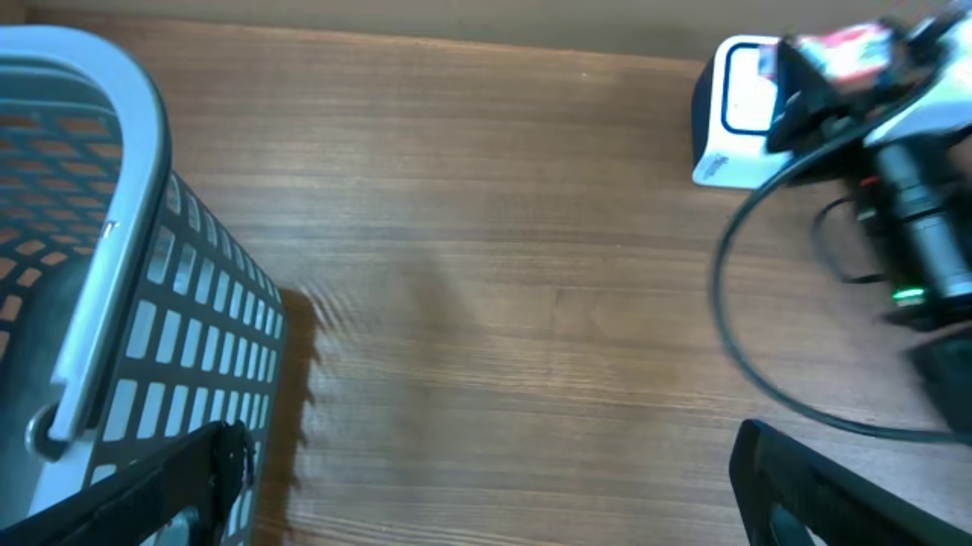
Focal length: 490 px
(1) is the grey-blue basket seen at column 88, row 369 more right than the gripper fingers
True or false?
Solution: False.
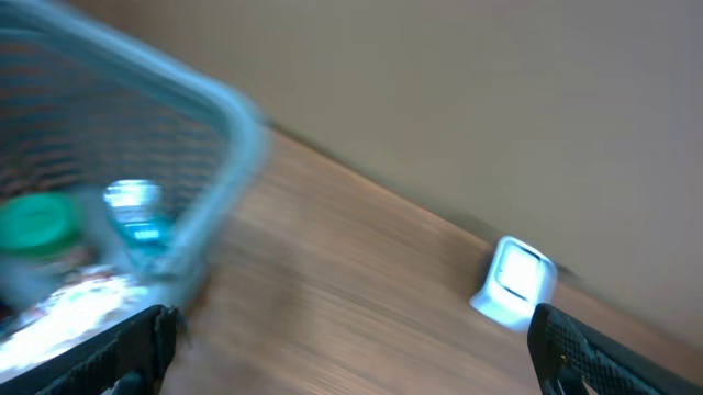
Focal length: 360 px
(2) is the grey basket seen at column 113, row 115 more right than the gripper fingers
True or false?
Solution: False.
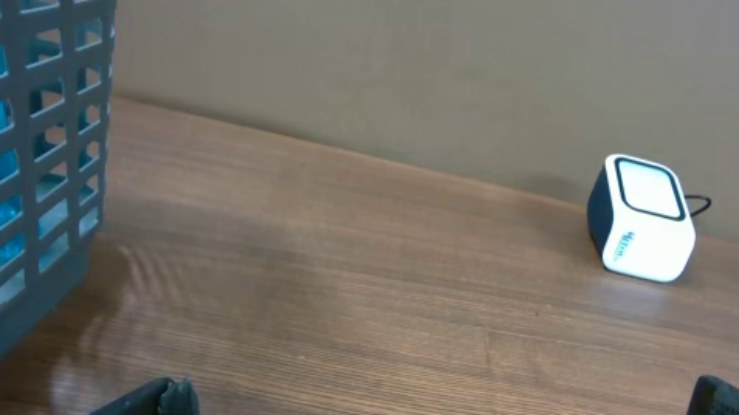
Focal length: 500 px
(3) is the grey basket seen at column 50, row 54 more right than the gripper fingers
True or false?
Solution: False.
